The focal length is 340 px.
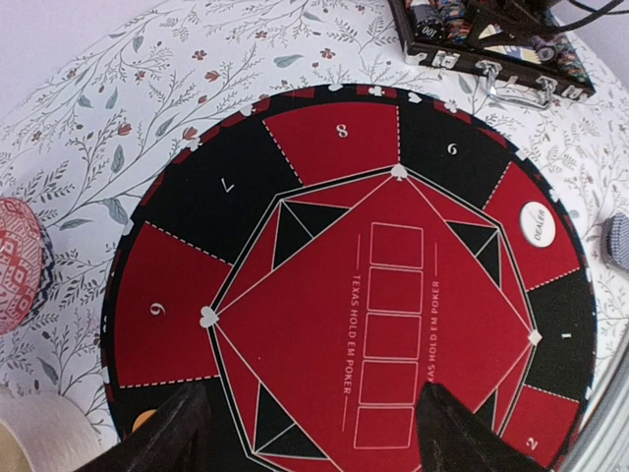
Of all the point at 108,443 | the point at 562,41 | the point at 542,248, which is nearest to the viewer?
the point at 108,443

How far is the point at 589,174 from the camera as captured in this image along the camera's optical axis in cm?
31.6

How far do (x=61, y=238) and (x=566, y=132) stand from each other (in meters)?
0.583

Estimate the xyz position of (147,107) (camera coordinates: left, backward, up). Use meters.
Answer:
(0.167, -0.298, 0.127)

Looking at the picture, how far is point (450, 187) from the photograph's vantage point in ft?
0.949

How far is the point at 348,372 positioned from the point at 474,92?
32.3 cm

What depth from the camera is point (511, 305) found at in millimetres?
261

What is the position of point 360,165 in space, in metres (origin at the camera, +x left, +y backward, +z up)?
(-0.043, -0.289, 0.059)

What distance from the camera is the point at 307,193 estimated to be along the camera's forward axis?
278 millimetres

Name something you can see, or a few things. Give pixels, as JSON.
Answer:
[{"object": "pink patterned bowl", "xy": [17, 265]}]

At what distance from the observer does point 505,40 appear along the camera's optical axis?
0.269 m

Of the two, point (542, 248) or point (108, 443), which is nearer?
point (108, 443)

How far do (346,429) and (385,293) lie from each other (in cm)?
11.2

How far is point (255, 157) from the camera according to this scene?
28.5 centimetres

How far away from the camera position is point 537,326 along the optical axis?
0.839 feet

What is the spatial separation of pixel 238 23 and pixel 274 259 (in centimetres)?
28.7

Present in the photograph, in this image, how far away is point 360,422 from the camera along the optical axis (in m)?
0.227

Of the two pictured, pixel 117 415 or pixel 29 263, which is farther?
pixel 29 263
